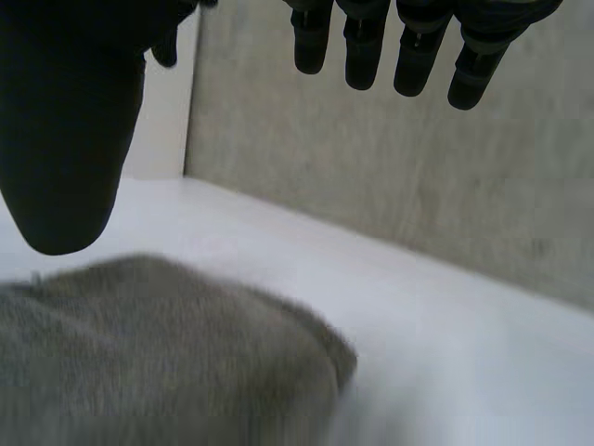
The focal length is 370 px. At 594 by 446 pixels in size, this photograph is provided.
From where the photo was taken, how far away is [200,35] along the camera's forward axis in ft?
2.813

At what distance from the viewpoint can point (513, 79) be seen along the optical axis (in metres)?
0.541

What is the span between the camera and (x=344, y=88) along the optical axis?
684 mm

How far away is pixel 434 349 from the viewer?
347 mm

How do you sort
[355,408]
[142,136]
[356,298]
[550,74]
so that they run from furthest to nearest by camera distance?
[142,136]
[550,74]
[356,298]
[355,408]

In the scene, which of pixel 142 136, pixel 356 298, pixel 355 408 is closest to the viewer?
pixel 355 408

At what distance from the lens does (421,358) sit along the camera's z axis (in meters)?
0.328

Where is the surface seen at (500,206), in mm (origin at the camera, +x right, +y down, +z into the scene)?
(326, -21, 573)

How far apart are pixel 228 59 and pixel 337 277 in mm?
595

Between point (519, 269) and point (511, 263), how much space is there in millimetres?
14

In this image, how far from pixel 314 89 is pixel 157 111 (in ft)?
1.189

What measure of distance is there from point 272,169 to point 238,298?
0.579m

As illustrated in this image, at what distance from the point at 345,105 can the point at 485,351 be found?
0.487m

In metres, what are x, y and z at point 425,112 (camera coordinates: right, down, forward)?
(0.222, -0.180, 0.614)

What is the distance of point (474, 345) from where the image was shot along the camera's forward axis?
369 millimetres

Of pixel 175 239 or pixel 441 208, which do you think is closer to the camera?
pixel 175 239

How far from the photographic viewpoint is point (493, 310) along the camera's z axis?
1.528 ft

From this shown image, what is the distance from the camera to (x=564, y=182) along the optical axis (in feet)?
1.723

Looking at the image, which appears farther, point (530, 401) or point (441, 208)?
point (441, 208)

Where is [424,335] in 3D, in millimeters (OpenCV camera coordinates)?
(132, 117, 368)

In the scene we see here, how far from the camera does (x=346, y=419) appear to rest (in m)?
0.244

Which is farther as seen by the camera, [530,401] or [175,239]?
[175,239]

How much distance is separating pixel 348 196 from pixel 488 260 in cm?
26.7
